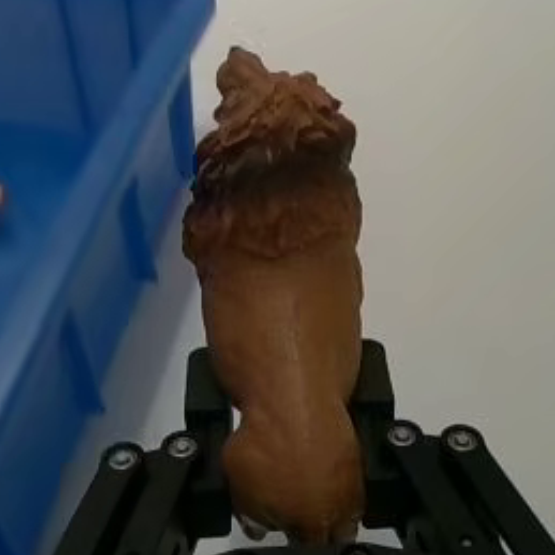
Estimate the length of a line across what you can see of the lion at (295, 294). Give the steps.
Actual size ≈ 3.0 cm
Edge pixels: (201, 297), (362, 293)
Size in the image = √((362 − 201)² + (297 − 293)²) = 161 px
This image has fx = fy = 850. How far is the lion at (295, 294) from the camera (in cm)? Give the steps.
Distance from the camera = focal length × actual size / size in the image = 850 × 3.0 / 161 = 15.8 cm
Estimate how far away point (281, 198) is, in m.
0.154
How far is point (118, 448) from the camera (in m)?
0.144
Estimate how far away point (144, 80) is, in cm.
23.0
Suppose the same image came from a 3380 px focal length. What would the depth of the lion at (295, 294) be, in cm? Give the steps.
Distance from the camera = focal length × actual size / size in the image = 3380 × 3.0 / 161 = 63.0 cm
